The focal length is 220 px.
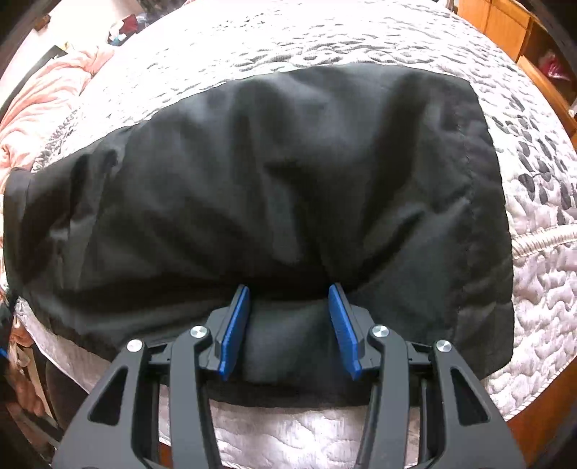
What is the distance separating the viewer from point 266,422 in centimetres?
10.1

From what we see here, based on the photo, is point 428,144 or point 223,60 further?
point 223,60

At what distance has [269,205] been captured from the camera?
102 mm

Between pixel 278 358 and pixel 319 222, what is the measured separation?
0.068 metres

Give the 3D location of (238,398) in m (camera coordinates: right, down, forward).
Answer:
(-0.032, 0.096, 0.104)

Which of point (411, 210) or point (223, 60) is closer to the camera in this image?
point (411, 210)

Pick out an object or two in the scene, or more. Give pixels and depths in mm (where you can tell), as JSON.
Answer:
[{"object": "bed", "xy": [541, 307]}, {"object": "pants", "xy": [271, 180], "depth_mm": 102}]

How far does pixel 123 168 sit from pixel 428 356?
0.184 meters

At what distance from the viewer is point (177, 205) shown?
0.331 ft

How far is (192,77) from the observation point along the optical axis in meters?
0.176

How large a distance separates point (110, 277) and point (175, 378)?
96mm

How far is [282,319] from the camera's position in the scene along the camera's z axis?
105 millimetres

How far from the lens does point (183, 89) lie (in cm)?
17.2

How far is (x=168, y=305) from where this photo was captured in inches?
4.33

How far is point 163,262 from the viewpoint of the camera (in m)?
0.105

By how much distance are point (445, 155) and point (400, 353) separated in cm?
9.3

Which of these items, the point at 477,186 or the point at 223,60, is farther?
the point at 223,60

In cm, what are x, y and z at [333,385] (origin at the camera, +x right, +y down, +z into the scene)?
(2.1, 7.7, 9.5)
